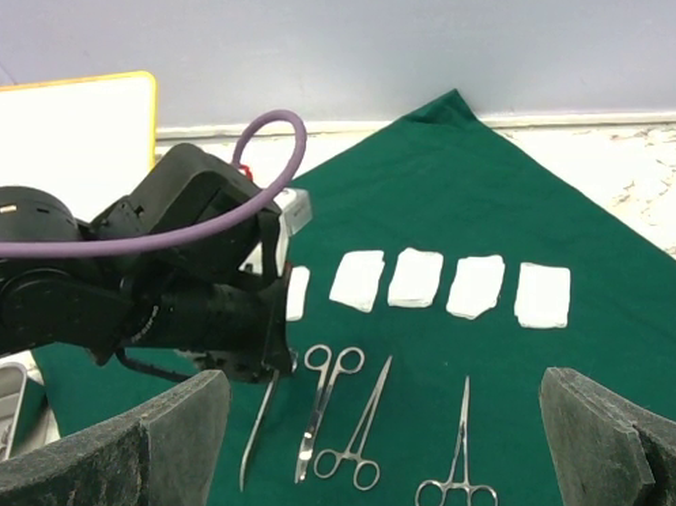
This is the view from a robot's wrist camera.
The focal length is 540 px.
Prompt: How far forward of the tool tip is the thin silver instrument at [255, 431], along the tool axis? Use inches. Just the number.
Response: 6.0

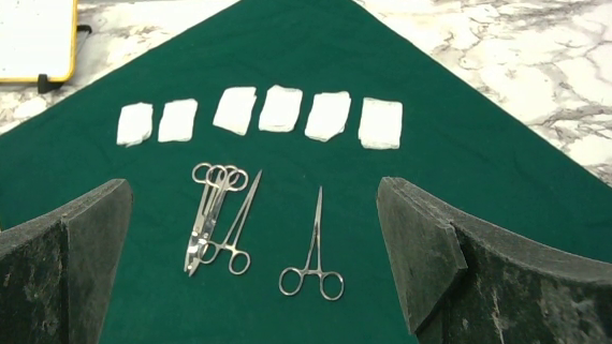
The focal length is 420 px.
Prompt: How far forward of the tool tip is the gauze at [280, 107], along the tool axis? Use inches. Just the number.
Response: 12.0

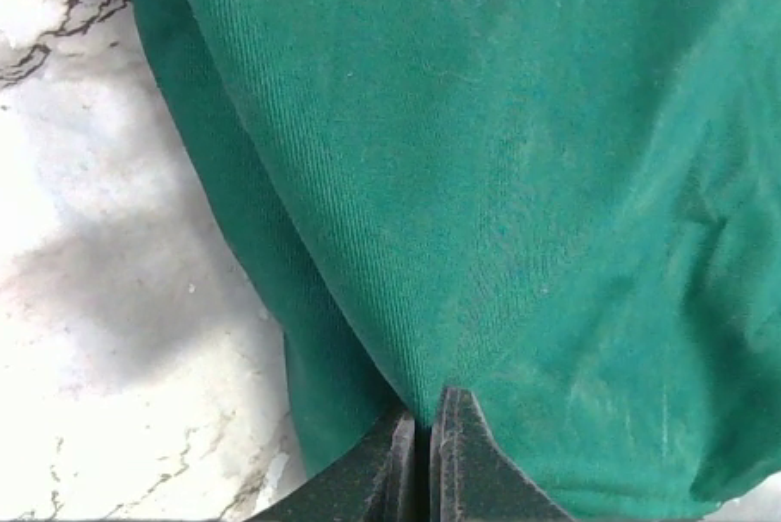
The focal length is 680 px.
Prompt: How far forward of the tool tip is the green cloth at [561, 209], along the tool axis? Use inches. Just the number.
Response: 2.8

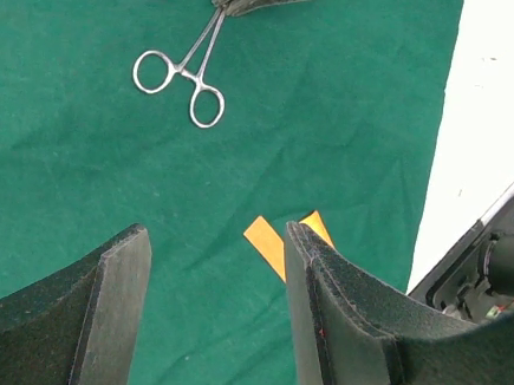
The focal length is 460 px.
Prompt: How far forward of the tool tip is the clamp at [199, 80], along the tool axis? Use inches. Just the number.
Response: 6.5

